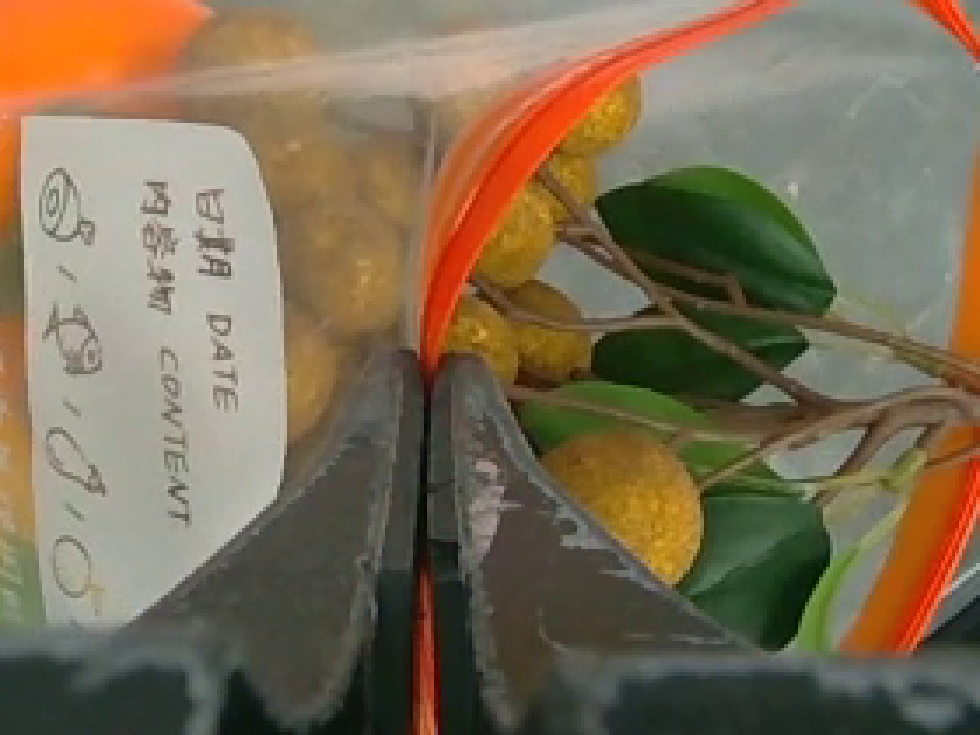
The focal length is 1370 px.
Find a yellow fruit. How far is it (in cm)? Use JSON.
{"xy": [624, 481], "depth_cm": 19.9}
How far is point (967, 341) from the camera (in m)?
0.246
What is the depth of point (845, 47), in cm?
49.7
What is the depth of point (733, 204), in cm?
24.9
